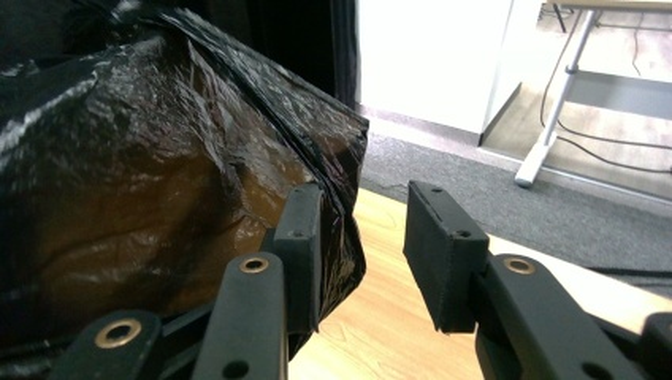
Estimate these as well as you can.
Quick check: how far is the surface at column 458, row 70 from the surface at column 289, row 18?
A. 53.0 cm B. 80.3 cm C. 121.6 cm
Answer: B. 80.3 cm
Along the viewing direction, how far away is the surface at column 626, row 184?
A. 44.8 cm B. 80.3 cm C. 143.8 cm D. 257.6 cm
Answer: C. 143.8 cm
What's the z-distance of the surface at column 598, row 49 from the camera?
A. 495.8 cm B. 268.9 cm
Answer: B. 268.9 cm
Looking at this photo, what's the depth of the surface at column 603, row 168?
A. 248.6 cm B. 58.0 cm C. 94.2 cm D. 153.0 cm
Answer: D. 153.0 cm
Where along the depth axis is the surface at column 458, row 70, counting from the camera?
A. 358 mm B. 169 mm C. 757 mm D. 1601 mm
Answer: D. 1601 mm
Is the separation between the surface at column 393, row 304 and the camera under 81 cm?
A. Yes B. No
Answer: A. Yes
